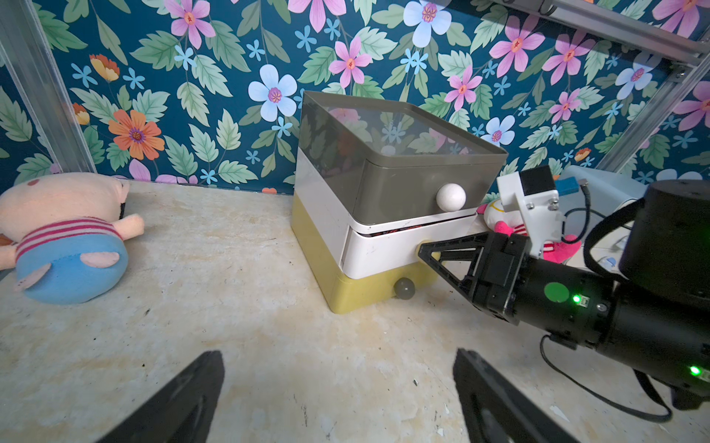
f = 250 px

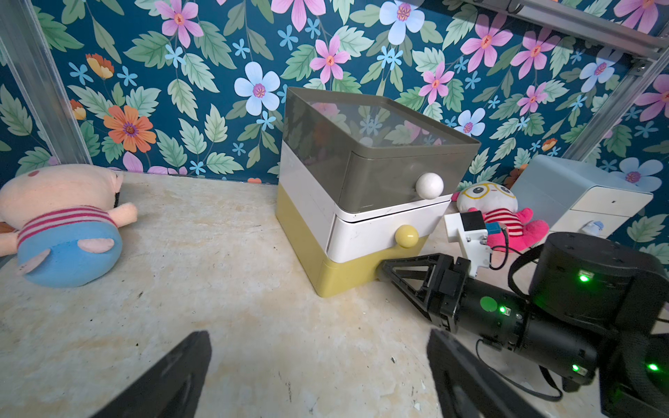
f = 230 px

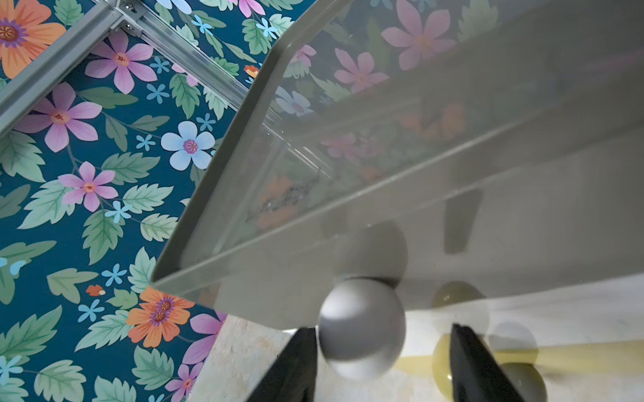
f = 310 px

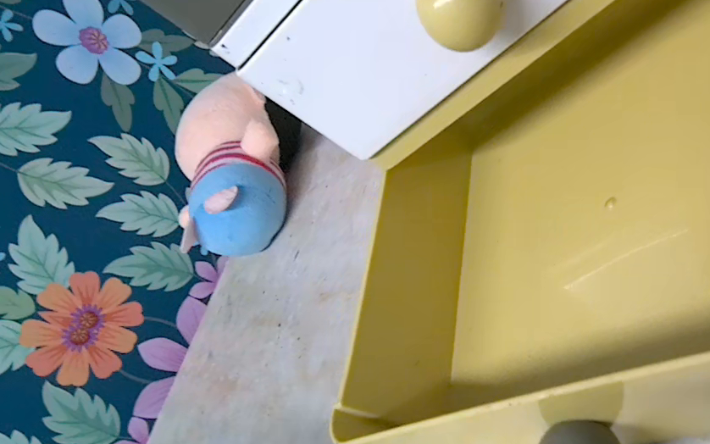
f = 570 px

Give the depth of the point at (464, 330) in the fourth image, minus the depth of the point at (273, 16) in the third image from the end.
-135 millimetres

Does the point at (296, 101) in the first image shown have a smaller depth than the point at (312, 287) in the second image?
no

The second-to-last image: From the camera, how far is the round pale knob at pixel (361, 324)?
roughly 93 millimetres

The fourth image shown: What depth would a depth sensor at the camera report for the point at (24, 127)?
roughly 691 millimetres

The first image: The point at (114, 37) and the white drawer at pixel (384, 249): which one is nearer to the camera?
the white drawer at pixel (384, 249)

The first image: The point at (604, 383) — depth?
roughly 341 millimetres

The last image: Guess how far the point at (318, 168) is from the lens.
roughly 566 millimetres

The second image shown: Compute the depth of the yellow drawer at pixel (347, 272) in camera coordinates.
roughly 312 millimetres

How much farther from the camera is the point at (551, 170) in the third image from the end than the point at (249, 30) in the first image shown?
93 millimetres

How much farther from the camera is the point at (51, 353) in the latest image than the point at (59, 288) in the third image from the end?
395 millimetres

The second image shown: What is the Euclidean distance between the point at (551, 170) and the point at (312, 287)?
roughly 560 millimetres

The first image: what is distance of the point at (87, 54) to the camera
roughly 391 millimetres

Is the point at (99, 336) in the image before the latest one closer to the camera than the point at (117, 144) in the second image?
no

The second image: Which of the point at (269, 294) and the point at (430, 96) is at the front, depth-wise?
the point at (269, 294)

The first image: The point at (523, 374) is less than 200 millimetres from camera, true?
no

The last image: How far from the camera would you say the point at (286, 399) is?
roughly 409 millimetres

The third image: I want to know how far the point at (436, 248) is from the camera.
roughly 81 millimetres

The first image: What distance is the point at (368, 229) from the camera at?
roughly 255 millimetres

